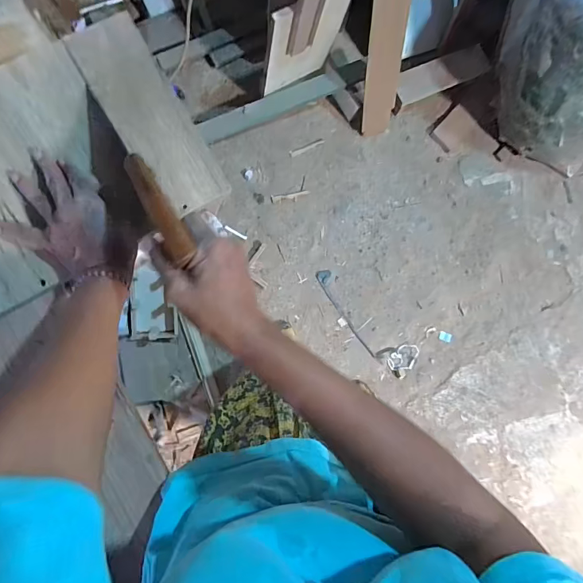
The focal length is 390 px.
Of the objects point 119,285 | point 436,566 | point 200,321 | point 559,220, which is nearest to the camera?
point 436,566

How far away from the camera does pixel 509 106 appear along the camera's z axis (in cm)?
124.7

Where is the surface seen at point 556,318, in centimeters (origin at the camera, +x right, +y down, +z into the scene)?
(90.9, 9.1, 132.8)

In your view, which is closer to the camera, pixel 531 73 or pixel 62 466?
pixel 62 466

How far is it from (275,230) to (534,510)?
3.973 feet

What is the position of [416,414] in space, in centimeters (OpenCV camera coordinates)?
(38.6, 38.1, 120.0)

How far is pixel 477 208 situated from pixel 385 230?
340mm

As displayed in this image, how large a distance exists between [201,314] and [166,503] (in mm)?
224

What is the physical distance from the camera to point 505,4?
47.64 inches

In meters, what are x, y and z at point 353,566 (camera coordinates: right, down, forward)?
(0.039, 0.173, 0.243)

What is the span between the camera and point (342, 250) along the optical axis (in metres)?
1.235

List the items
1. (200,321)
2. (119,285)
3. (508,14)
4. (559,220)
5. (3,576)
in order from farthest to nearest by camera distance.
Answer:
1. (559,220)
2. (508,14)
3. (119,285)
4. (200,321)
5. (3,576)

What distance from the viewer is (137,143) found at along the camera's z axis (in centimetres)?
41.0

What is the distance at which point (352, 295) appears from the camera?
1.226m

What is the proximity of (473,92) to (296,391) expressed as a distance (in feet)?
4.949

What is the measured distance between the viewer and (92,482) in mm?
223

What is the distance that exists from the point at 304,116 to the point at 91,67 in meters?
0.929

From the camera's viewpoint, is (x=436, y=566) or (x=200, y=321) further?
(x=200, y=321)

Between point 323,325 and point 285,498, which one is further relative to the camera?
point 323,325

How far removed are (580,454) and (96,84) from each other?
63.81 inches

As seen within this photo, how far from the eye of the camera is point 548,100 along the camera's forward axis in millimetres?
1097

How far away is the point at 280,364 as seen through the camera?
0.944 feet

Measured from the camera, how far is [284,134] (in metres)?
1.233
